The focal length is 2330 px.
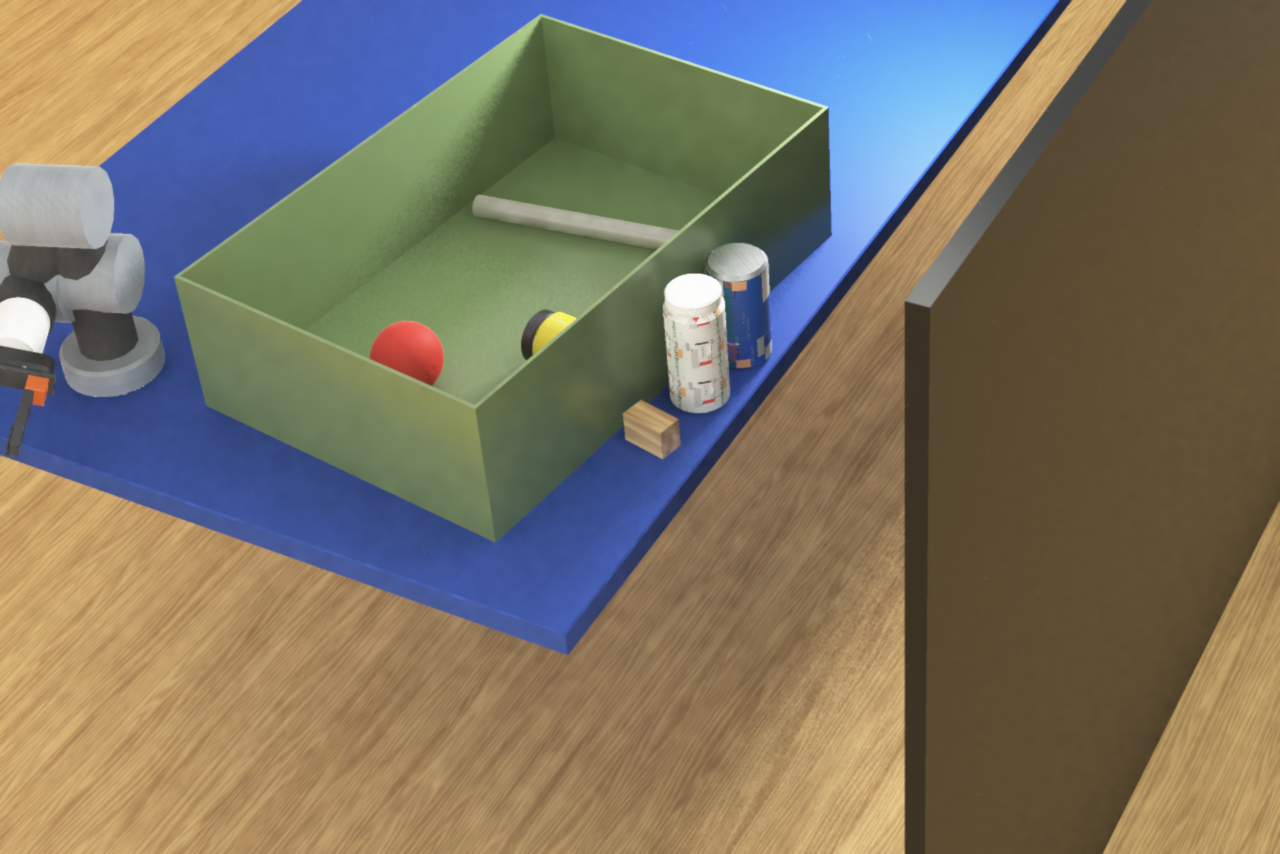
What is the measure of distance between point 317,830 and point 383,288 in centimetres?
75.3

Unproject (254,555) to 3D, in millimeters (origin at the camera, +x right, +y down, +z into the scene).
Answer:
(-554, 185, 3343)

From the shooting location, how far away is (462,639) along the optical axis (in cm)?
318.1

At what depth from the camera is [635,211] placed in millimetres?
2686

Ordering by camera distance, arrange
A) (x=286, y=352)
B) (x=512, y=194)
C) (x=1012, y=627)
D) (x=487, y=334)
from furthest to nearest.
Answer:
(x=512, y=194), (x=487, y=334), (x=286, y=352), (x=1012, y=627)

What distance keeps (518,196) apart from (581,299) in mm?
222

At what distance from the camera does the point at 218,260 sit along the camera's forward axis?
7.887 feet

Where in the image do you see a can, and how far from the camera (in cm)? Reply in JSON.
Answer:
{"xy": [743, 301], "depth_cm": 239.3}

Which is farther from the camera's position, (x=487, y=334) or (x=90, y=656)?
(x=90, y=656)

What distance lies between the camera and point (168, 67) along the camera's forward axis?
441.2cm

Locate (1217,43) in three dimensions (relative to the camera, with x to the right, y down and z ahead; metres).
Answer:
(0.557, -0.370, 2.246)

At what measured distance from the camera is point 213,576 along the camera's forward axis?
3.315 meters

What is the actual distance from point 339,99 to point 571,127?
1.084ft

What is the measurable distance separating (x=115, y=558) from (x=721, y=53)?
116.2cm

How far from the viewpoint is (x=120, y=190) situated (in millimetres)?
2804

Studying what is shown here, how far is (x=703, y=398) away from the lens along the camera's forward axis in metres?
2.383

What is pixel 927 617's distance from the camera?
6.221 feet

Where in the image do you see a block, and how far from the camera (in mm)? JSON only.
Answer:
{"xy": [651, 429], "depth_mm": 2338}

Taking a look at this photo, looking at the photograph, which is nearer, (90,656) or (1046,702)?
(1046,702)
